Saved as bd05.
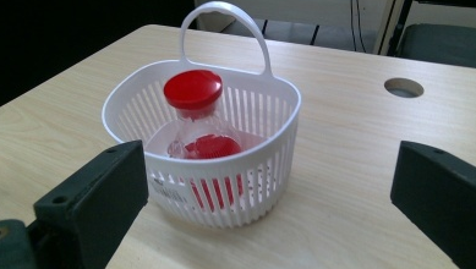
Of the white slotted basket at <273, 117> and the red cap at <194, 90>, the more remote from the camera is the white slotted basket.
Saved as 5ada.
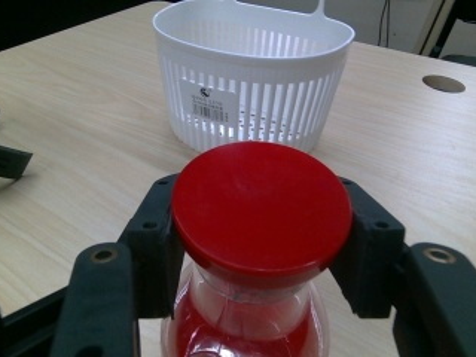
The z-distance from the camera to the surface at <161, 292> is 7.2 cm.
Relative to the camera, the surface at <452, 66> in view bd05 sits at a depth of 38.8 cm.
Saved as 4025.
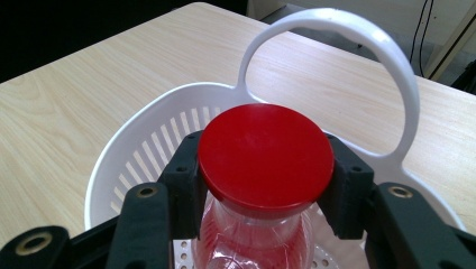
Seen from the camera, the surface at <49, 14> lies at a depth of 75.1 cm.
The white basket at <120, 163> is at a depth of 12.9 cm.
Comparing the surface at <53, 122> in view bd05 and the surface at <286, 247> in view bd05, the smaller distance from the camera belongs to the surface at <286, 247> in view bd05.
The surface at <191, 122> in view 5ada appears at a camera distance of 26.6 cm.
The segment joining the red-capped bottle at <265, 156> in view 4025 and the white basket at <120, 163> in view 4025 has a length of 9.1 cm.
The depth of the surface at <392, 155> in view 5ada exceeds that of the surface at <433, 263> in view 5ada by 24.3 cm.
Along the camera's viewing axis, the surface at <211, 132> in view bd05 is 20.3 cm out.
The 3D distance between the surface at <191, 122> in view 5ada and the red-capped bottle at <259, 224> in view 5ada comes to 21.2 cm.
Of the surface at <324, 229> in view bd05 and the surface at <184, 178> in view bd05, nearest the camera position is the surface at <184, 178> in view bd05.
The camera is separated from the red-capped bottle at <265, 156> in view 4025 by 7.1 cm.
